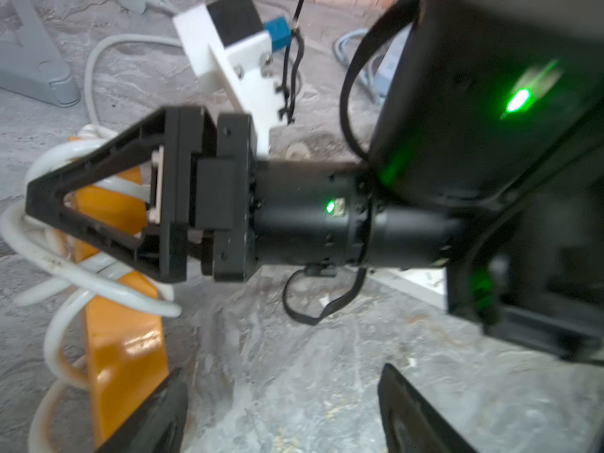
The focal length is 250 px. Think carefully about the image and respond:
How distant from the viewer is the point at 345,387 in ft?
0.674

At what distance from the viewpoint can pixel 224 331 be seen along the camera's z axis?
7.57 inches

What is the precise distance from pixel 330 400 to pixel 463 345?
15.1 cm

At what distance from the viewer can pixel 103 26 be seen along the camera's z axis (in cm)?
28.5

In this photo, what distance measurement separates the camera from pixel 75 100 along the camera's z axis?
0.228 m

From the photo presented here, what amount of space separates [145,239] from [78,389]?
0.138 metres

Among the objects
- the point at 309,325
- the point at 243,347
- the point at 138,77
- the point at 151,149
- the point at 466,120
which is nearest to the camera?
the point at 466,120

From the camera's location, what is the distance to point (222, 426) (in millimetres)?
166

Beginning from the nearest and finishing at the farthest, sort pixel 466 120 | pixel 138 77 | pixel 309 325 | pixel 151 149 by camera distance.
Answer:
pixel 466 120 → pixel 151 149 → pixel 309 325 → pixel 138 77

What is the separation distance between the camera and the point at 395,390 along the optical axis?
3.25 inches

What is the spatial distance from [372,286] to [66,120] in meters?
0.324

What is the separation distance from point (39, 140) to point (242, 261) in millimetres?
248

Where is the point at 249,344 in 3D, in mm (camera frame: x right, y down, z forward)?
(-42, 86, 194)

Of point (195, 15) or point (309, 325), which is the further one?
point (309, 325)

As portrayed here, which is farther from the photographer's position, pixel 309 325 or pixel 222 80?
pixel 309 325

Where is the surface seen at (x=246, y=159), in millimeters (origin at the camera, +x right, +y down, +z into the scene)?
(-21, -24, 95)

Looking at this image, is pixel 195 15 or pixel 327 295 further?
pixel 327 295

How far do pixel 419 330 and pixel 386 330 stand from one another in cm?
3.7

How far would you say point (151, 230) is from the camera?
88 millimetres

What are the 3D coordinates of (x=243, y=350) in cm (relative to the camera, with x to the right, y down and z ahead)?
(-4.6, 8.9, 19.1)

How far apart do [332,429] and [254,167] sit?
18.9 cm

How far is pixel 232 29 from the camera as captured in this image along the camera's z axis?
124mm

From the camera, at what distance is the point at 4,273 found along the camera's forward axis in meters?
0.159
